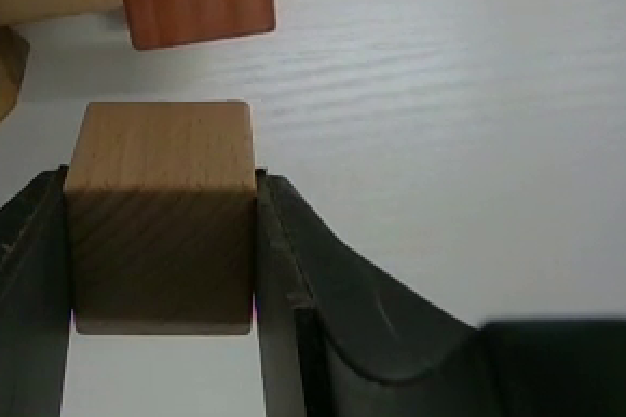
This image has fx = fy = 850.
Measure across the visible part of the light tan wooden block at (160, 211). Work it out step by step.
Actual size: about 3.8 cm
Edge pixels: (160, 104), (160, 331)
Apparent size = 331 - 104 = 227 px
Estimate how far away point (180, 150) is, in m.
0.135
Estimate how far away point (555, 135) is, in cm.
20.4
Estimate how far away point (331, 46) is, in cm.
19.0
